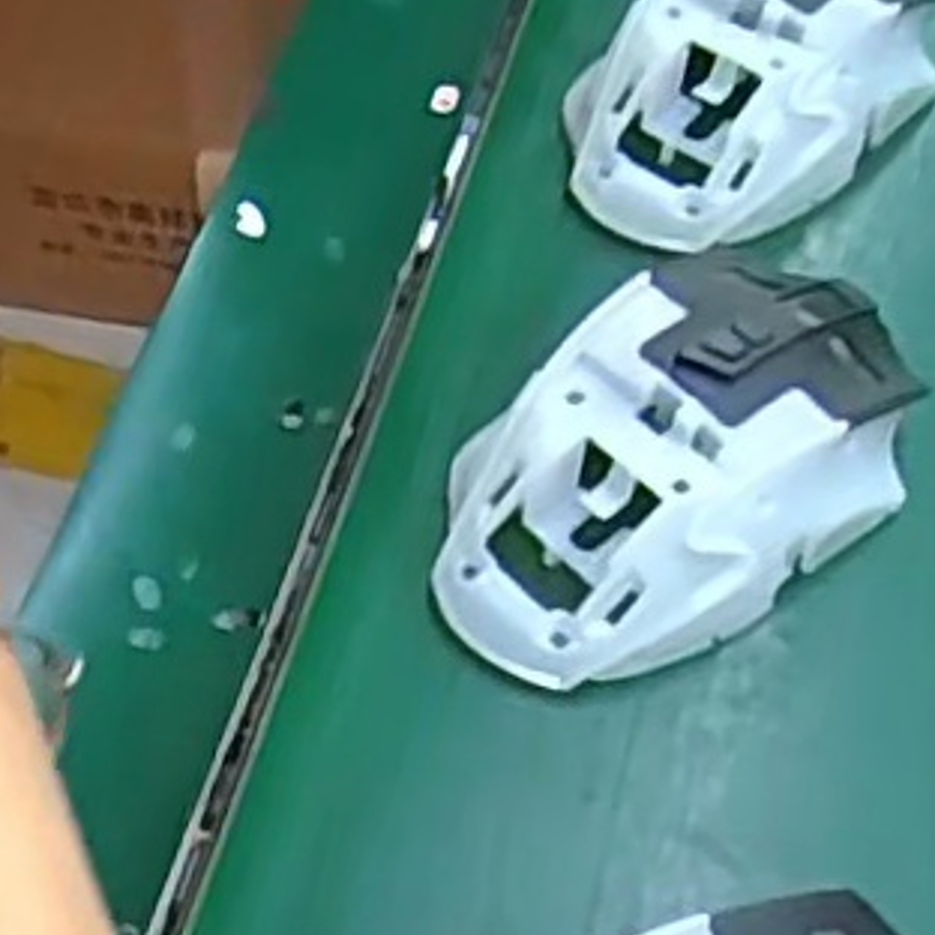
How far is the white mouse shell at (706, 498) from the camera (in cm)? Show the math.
Opposite edges: (451, 635), (875, 305)
Actual span ≈ 11.0 cm
Span in pixels = √((875 − 451)² + (635 − 305)²) = 537 px
Focal length ≈ 1670 px
Distance = focal length × actual span ÷ span in pixels = 1670 × 11.0 ÷ 537 = 34.2 cm
